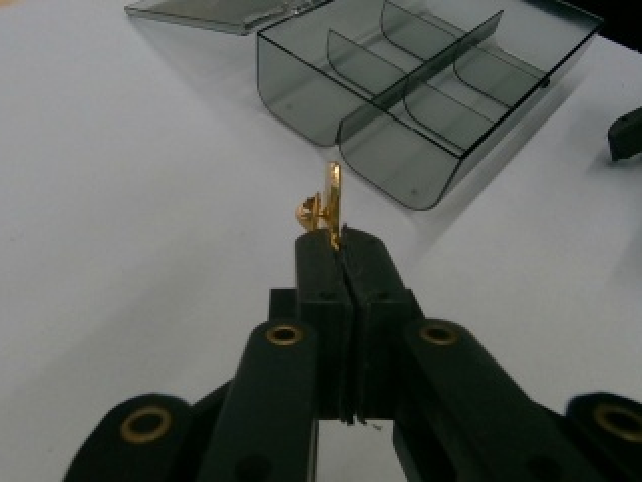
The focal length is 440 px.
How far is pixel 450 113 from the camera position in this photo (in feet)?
0.889

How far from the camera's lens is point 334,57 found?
10.67 inches

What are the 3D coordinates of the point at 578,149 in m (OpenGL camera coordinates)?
(0.154, 0.055, -0.270)

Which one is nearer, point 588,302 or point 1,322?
point 1,322

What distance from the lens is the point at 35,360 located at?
15.5 cm

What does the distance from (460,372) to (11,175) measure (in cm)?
22.4

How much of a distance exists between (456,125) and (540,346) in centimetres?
13.7

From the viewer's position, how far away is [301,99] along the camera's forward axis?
8.77 inches

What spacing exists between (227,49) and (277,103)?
3.03 inches

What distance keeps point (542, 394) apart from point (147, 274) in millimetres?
169

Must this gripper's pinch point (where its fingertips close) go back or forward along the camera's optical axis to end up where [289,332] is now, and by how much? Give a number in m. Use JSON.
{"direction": "back", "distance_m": 0.041}

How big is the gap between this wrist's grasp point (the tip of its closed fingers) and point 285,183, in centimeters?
11.6

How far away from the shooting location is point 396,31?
0.984 ft

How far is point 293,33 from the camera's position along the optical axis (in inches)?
9.37

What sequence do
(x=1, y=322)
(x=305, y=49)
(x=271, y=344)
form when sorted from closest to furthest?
1. (x=271, y=344)
2. (x=1, y=322)
3. (x=305, y=49)

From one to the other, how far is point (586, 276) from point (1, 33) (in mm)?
365

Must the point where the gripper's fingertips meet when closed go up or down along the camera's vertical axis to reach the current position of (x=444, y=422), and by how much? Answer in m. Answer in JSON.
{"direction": "down", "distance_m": 0.017}

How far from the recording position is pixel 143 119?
23.5cm

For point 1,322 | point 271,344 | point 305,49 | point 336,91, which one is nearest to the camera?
point 271,344

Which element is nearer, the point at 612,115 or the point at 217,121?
the point at 217,121

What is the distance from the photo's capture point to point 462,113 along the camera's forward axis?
0.896 ft

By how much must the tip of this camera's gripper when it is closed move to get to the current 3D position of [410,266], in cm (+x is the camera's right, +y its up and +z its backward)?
(3.9, -0.4, -9.0)

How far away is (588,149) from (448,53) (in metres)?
0.102

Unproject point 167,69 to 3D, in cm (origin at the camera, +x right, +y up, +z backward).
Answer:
(-9.5, 10.6, -26.2)

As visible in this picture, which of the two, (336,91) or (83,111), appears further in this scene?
(83,111)

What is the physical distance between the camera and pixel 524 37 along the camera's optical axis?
31.0 cm

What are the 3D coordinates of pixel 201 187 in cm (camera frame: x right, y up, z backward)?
(-6.0, 2.6, -21.3)
